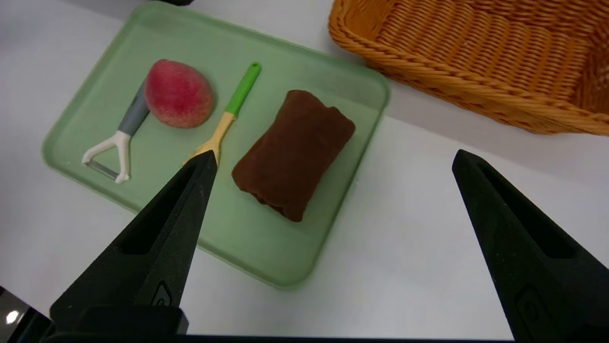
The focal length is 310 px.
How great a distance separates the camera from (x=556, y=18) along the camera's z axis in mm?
348

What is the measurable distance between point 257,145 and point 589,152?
352 mm

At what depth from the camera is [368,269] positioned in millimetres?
315

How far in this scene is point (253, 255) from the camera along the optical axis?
1.087ft

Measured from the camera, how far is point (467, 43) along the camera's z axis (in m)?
0.37

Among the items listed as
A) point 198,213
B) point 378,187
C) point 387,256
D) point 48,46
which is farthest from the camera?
point 48,46

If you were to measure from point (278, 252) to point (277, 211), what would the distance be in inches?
1.71

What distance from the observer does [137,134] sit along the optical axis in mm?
391

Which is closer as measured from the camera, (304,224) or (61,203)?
(304,224)

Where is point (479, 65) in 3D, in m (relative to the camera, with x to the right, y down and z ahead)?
(0.201, -0.125, 0.357)

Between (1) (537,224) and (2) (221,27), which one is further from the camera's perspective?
(2) (221,27)

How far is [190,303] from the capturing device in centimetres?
32.5

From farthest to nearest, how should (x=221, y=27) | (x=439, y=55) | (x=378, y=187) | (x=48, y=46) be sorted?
(x=48, y=46) → (x=221, y=27) → (x=439, y=55) → (x=378, y=187)

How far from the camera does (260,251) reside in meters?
0.33

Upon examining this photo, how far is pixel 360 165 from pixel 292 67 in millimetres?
155

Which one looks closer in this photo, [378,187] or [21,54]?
[378,187]

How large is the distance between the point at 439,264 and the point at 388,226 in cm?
6.1

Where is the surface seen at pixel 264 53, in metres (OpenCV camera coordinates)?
(-0.056, -0.158, 0.404)

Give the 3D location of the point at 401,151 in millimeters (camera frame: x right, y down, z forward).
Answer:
(107, -25, 348)

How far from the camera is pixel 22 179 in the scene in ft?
1.29

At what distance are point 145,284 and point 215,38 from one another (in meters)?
0.42

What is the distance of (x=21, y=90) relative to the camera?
433mm

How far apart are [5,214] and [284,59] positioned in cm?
39.9
